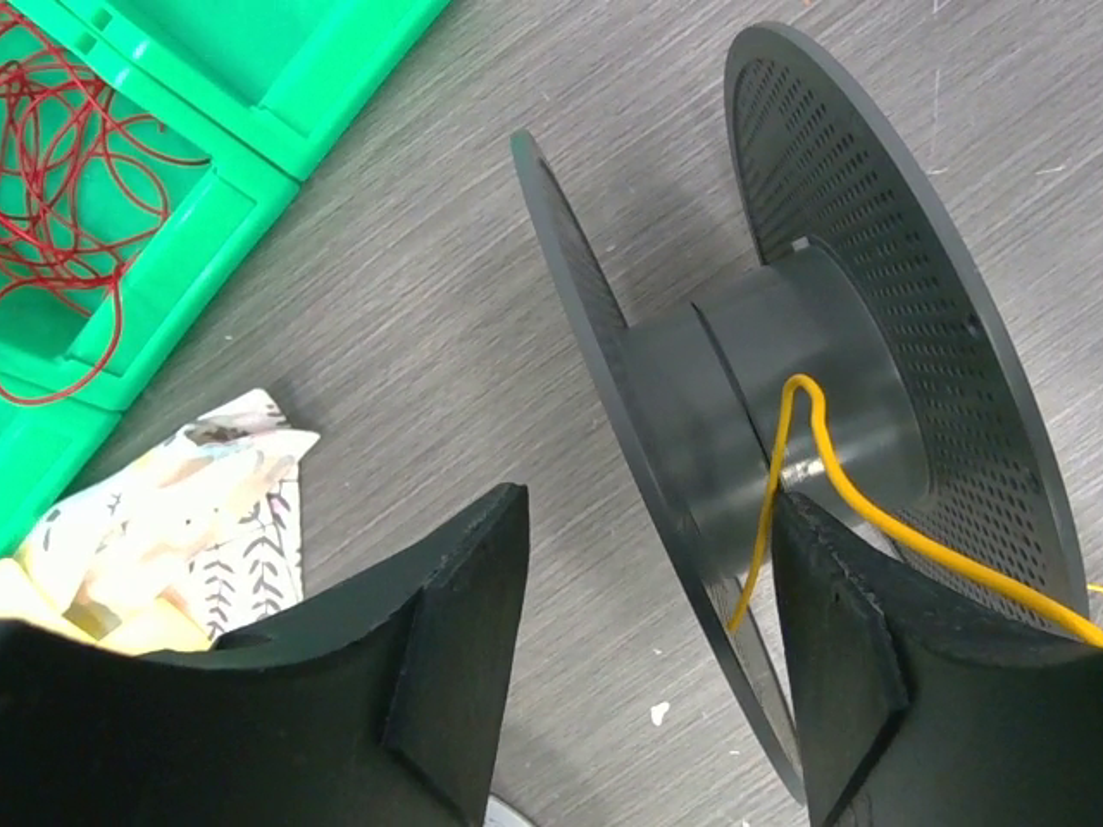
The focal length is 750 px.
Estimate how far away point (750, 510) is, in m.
0.187
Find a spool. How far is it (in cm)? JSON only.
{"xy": [860, 309], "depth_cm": 18.4}
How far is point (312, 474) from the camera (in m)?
0.330
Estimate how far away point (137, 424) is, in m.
0.332
